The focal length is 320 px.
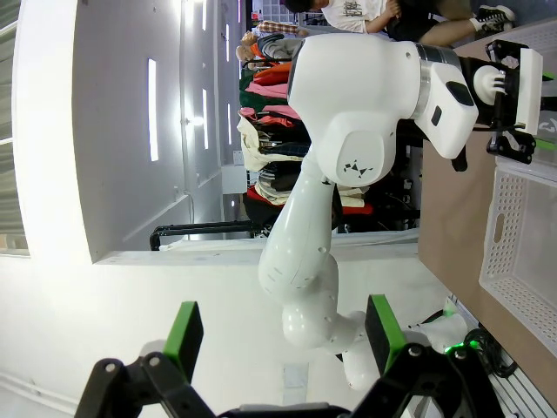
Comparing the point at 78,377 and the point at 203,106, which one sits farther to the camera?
the point at 203,106

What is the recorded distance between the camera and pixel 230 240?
230.7 centimetres

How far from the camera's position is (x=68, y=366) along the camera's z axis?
1.99 metres

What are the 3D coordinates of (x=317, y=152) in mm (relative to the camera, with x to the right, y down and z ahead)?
(43, -70, 356)

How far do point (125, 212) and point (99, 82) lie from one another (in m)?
1.08

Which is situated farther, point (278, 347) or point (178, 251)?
point (178, 251)

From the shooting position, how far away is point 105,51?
1963 mm

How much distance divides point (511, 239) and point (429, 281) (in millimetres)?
1632

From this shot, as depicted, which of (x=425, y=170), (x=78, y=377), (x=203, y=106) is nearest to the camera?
(x=425, y=170)

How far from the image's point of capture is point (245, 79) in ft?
6.22

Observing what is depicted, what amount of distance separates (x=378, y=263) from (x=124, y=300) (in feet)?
5.49

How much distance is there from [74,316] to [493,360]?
247.2 cm

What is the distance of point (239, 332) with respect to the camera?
191.5cm

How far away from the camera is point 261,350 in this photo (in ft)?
6.39

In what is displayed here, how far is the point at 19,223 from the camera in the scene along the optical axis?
2.17m

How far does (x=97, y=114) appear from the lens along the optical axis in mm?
1951

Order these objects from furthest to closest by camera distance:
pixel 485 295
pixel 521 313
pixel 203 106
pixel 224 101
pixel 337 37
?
pixel 224 101, pixel 203 106, pixel 485 295, pixel 521 313, pixel 337 37

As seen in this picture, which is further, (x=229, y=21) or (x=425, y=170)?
(x=229, y=21)

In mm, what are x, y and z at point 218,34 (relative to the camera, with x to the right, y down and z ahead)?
(-1220, -3581, 5525)

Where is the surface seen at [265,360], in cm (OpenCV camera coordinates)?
(-10.1, 98.5, 196.5)

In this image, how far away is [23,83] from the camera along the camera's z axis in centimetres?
153.4

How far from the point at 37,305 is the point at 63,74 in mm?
1731

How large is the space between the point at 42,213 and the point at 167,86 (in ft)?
7.35
